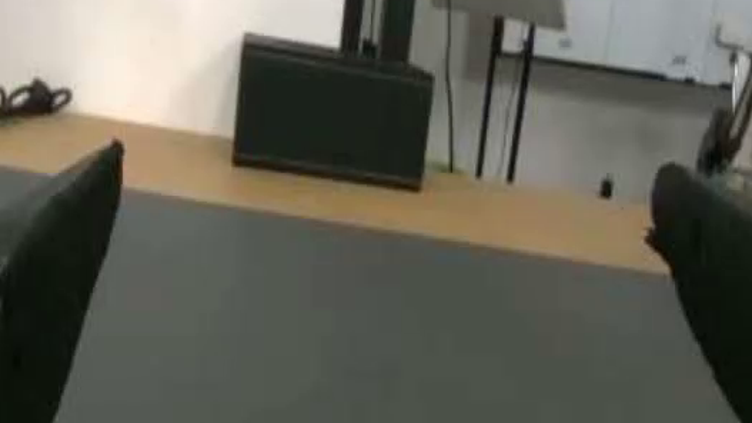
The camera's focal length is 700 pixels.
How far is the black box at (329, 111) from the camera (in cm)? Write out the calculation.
Actual size ≈ 19.3 cm
Edge pixels: (239, 99), (427, 126)
Size in pixels = √((427 - 239)² + (126 - 99)²) = 190 px
Distance = focal length · actual size / size in pixels = 700 · 19.3 / 190 = 71.1 cm
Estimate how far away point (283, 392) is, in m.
0.338
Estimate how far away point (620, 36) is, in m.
2.965
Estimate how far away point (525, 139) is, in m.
3.182
